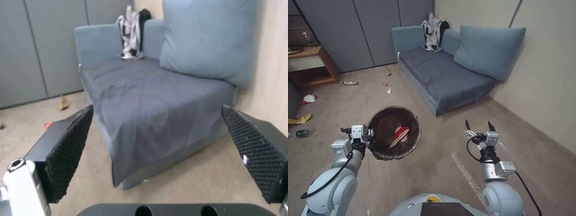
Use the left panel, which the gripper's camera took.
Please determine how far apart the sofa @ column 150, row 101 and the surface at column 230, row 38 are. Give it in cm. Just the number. 50
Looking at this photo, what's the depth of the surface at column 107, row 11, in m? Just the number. 1.75
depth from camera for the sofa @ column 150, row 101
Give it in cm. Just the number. 65
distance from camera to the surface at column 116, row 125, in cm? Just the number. 53
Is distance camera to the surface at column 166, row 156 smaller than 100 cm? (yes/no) yes
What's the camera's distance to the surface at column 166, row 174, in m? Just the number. 0.76
